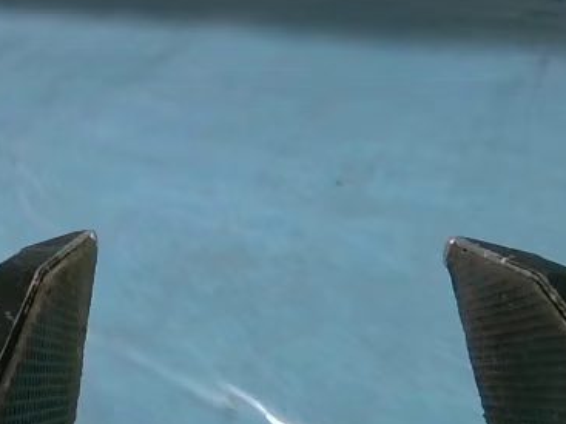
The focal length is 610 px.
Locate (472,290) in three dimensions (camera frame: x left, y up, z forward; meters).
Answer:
(-0.029, -0.012, 0.101)

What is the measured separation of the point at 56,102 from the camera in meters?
0.343

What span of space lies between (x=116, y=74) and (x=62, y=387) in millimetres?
315

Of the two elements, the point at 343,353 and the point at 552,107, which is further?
the point at 552,107

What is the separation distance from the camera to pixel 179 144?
0.297 meters

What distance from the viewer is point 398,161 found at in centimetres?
27.2

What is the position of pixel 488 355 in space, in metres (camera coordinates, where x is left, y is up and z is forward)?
(-0.030, -0.021, 0.096)

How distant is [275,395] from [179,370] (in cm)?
3.0

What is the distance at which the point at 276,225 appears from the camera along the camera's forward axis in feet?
0.791

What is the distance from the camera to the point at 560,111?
0.969 ft

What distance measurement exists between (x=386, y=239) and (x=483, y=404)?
138mm

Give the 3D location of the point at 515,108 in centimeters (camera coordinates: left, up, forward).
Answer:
(-10.8, 4.9, 30.1)

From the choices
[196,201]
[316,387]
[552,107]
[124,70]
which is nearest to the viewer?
[316,387]

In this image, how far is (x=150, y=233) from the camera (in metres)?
0.238

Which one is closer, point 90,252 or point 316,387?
point 90,252

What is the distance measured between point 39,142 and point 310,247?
0.165 metres

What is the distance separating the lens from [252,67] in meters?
0.359

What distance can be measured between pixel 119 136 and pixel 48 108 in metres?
0.063

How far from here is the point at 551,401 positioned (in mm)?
79

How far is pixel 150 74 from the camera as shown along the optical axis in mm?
363

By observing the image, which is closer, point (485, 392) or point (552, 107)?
point (485, 392)

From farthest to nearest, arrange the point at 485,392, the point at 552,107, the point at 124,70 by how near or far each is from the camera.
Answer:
the point at 124,70, the point at 552,107, the point at 485,392

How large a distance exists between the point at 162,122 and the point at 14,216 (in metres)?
0.093
